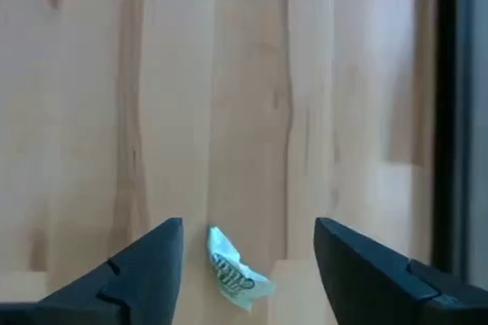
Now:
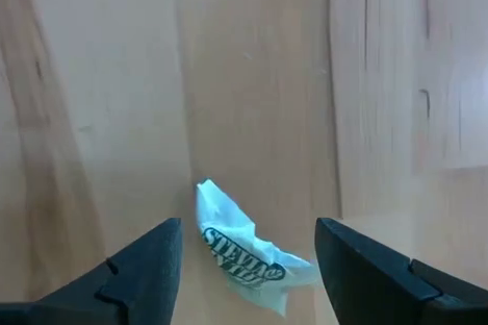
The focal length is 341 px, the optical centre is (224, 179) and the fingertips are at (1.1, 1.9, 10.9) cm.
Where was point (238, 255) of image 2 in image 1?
[230, 270]
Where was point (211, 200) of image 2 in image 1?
[217, 237]
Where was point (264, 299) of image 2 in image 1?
[240, 301]
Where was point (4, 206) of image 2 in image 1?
[98, 228]
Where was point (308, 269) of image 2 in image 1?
[267, 283]
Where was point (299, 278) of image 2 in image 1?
[261, 288]
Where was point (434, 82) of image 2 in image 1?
[340, 186]
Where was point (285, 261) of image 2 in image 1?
[255, 277]
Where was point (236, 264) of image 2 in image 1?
[228, 276]
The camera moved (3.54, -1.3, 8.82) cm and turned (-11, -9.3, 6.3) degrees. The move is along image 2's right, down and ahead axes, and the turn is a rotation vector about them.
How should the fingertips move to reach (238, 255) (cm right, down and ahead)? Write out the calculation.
In image 1: (230, 270)
Lens distortion: small
Corrected for the turn = (230, 270) rotated by (11, 9.3, -6.3) degrees = (291, 199)
Parallax in y = 199 − 255 = -56 px
Pixels from centre = 199 − 179 = 20 px
Depth = (focal length × move down − pixels from centre × move ahead) / parallax = (341 × (-1.3) − 20 × 8.82) / (-56) = (-443.3 − 176.4) / (-56) = -619.7 / (-56) = 11.1 cm
Right of the camera = (x − centre x) × depth / focal length = (238 − 224) × 11.1 / 341 = 0.5 cm
Down from the camera = (y − centre y) × depth / focal length = (255 − 179) × 11.1 / 341 = 2.5 cm
Offset = (right, down, depth) − fingertips = (0.5, 2.5, 11.1) − (1.1, 1.9, 10.9) = (-0.6, 0.6, 0.2) cm
If I closed now, would that point be between the fingertips? yes
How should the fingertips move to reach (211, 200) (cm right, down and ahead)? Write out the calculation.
In image 1: (217, 237)
Lens distortion: small
Corrected for the turn = (217, 237) rotated by (11, 9.3, -6.3) degrees = (275, 169)
Parallax in x = 275 − 211 = 64 px
Pixels from centre = 275 − 224 = 51 px
Depth = (focal length × move right − pixels from centre × move ahead) / parallax = (341 × 3.54 − 51 × 8.82) / 64 = (1207.14 − 449.82) / 64 = 757.32 / 64 = 11.8 cm
Right of the camera = (x − centre x) × depth / focal length = (211 − 224) × 11.8 / 341 = -0.4 cm
Down from the camera = (y − centre y) × depth / focal length = (200 − 179) × 11.8 / 341 = 0.7 cm
Offset = (right, down, depth) − fingertips = (-0.4, 0.7, 11.8) − (1.1, 1.9, 10.9) = (-1.5, -1.2, 0.9) cm
If I closed now, would that point be between the fingertips? maybe
